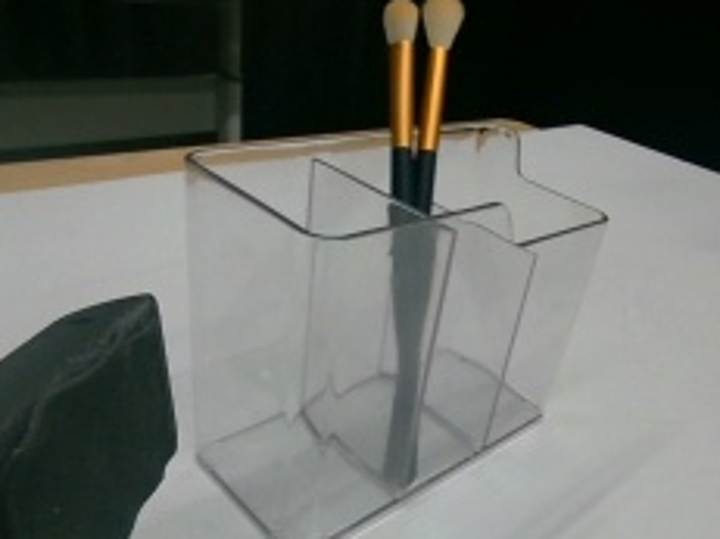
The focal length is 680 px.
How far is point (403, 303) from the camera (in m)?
0.171
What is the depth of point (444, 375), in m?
0.203
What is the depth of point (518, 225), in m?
0.256
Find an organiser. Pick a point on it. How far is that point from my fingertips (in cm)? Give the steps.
Where the fingertips would meet: pixel (487, 367), depth ≈ 11.2 cm
Organiser: pixel (384, 316), depth ≈ 16.8 cm
Forward = object depth - fingertip depth = 16.8 - 11.2 = 5.6 cm
Right of the fingertips ≈ -2.0 cm
Down from the fingertips ≈ -1.2 cm
Distance = √(forward² + right² + down²) = √(5.6² + (-2.0)² + (-1.2)²) = 6.1 cm
